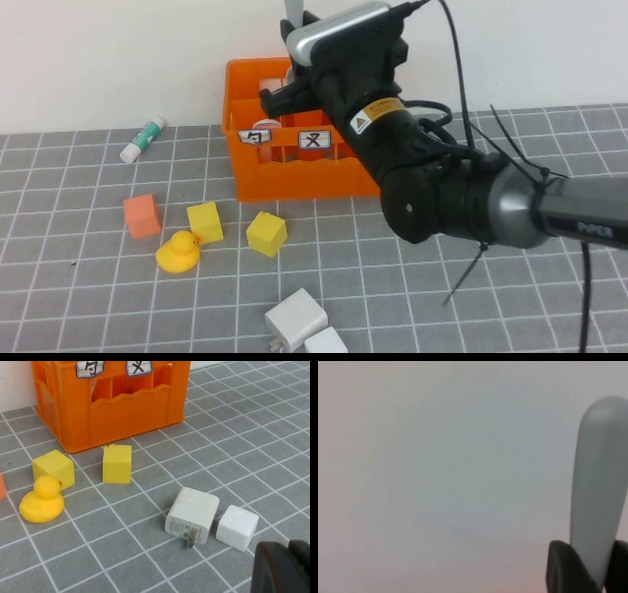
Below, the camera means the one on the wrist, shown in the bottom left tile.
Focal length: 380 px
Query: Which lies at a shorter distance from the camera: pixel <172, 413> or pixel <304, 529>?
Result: pixel <304, 529>
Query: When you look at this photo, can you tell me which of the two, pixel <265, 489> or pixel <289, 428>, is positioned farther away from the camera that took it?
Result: pixel <289, 428>
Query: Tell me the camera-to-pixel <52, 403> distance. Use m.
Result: ~0.528m
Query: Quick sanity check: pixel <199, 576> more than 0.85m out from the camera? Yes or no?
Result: no
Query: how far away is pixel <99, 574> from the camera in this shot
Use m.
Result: ~0.385m
